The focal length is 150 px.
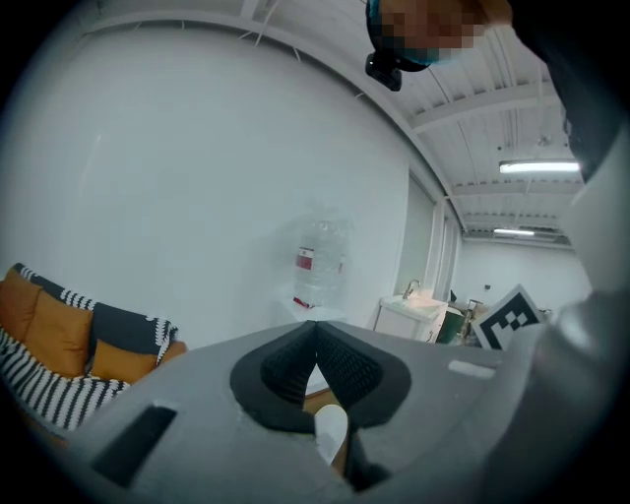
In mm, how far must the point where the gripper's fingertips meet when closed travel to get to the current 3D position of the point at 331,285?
635

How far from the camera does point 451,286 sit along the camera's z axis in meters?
3.58

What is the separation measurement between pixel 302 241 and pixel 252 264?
11.79 inches

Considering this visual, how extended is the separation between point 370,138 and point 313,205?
3.231 ft

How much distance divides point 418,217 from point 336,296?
2.15 m

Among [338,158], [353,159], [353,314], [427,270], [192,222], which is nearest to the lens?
[192,222]

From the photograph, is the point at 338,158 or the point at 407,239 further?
the point at 407,239

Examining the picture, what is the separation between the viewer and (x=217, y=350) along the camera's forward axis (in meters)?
0.06

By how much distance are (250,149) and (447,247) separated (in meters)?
4.64

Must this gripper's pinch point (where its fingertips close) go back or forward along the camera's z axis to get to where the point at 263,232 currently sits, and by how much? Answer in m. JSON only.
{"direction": "forward", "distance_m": 0.672}

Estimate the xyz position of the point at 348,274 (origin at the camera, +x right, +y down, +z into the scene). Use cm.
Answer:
(26.0, 18.9, 113.3)

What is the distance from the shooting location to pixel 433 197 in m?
2.59

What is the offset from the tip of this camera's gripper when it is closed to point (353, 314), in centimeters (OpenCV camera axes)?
(32.7, 51.3, 110.9)

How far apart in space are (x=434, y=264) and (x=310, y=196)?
10.326 feet

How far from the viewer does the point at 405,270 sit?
2.02 meters

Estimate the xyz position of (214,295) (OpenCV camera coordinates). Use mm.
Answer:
(-531, 241, 674)

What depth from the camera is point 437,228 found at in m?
2.68

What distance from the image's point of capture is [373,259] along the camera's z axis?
1290 mm

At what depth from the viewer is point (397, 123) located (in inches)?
51.06

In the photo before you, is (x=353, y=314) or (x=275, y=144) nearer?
(x=275, y=144)

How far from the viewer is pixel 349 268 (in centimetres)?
113.5

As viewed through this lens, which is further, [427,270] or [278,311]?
[427,270]

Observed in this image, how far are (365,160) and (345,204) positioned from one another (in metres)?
0.50

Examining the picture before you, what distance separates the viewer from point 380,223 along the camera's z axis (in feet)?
4.29

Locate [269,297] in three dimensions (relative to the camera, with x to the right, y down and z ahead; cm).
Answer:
(-27.2, 28.1, 82.9)

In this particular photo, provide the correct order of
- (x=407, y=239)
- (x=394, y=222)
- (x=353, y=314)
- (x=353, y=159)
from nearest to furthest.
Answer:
(x=353, y=159), (x=353, y=314), (x=394, y=222), (x=407, y=239)

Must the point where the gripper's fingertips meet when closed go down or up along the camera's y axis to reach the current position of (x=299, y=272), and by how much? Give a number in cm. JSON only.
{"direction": "down", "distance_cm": 5.8}
